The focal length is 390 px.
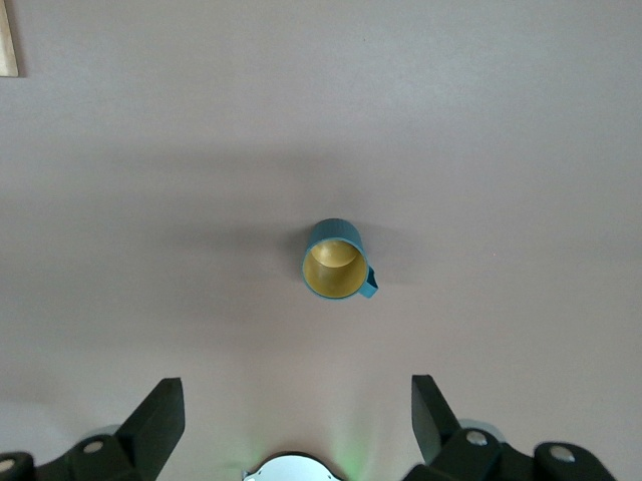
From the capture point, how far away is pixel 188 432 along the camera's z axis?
2.222 feet

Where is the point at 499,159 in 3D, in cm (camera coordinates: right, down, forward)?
(23.2, -10.9, 50.9)

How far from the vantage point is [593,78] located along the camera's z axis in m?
0.474

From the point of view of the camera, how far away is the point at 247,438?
0.676 m

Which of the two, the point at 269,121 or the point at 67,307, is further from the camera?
the point at 67,307

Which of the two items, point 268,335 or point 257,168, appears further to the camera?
point 268,335

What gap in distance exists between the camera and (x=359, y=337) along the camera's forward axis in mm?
603

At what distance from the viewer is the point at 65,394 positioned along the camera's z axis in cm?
66.2

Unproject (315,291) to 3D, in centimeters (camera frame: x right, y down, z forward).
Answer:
(-1.0, 6.0, 47.9)

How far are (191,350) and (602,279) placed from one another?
2.073 ft

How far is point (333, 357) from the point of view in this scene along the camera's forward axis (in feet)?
2.021

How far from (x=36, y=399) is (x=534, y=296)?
83.7cm

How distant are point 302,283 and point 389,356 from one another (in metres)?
0.184

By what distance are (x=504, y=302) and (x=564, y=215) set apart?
14.7 cm

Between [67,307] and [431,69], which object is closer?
[431,69]

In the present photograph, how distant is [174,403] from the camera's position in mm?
140

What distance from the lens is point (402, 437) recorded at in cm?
66.1

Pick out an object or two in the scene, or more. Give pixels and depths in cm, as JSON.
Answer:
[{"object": "cup", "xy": [334, 263], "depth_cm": 55.7}]
